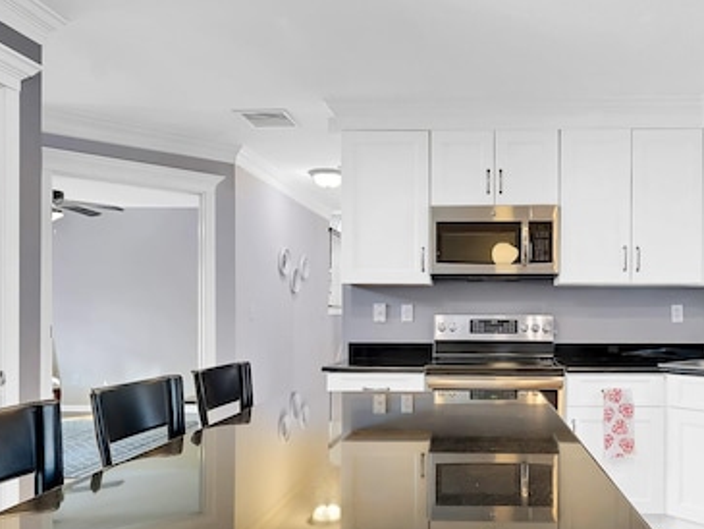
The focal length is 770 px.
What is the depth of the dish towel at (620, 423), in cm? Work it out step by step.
Endpoints: (618, 387), (618, 459)
Physical span: about 36.2 cm
Apparent span = 459 - 387 = 72 px
Distance = focal length * physical span / apparent span = 770 * 36.2 / 72 = 387.1 cm
